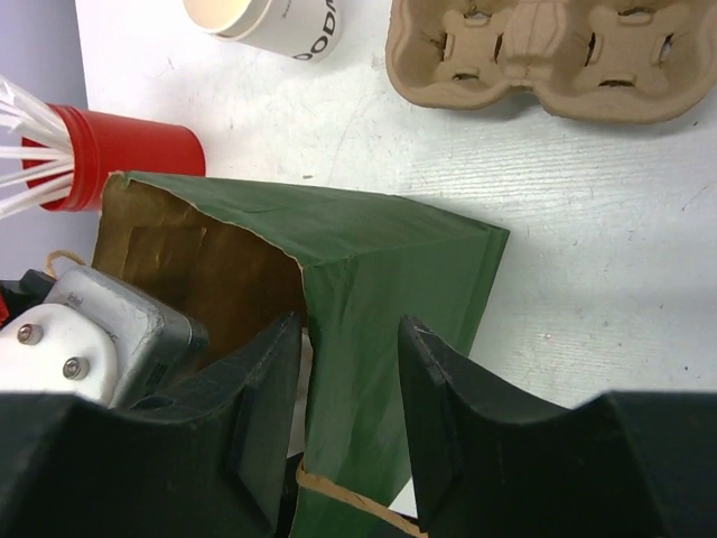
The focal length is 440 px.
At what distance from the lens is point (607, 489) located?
0.109ft

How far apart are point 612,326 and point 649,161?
12.1 cm

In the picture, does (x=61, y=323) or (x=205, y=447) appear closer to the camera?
(x=205, y=447)

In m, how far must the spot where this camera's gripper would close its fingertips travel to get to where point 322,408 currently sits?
0.04

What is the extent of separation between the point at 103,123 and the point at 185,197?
13.67 inches

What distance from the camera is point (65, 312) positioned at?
0.11 metres

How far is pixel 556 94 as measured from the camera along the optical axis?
0.28 m

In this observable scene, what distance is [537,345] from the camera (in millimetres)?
358

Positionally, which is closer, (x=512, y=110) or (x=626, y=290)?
(x=626, y=290)

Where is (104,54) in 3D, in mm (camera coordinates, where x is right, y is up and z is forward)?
(-353, 300, 613)

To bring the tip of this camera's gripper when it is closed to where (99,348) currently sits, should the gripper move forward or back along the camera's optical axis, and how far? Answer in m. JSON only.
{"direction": "back", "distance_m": 0.042}

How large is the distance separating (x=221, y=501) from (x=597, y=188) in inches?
13.37

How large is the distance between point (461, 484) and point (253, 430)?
37 mm

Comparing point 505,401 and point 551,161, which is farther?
point 551,161

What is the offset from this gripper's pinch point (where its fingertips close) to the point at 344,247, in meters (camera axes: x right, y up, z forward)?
(-0.001, 0.026, 0.014)

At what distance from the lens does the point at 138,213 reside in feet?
0.68

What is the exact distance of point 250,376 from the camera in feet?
0.29

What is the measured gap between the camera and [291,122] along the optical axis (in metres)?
0.46

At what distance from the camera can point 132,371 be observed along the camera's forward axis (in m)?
0.11

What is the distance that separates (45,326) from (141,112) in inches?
22.26

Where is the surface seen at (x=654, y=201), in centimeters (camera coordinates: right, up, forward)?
(21.0, 4.7, 30.7)

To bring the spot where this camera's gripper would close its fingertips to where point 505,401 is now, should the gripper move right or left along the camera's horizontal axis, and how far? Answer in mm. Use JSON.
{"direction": "right", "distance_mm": 28}

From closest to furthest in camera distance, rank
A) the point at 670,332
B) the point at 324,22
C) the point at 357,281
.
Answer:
the point at 357,281, the point at 670,332, the point at 324,22

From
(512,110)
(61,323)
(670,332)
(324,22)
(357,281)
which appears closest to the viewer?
(61,323)

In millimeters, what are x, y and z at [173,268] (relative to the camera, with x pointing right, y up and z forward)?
(-100, 0, 239)

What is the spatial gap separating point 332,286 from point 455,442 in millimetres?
86

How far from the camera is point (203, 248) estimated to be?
25.2cm
